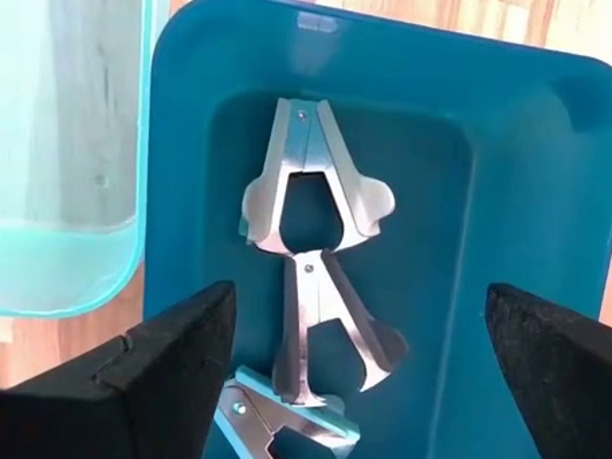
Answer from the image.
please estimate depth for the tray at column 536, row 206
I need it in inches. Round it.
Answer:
6 in
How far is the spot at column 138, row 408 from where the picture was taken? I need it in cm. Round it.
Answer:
6 cm
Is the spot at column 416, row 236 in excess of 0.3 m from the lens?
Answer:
no
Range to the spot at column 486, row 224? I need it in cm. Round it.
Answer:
18 cm
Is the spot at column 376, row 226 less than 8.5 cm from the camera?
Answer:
no
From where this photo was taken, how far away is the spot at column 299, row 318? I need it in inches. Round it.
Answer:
6 in
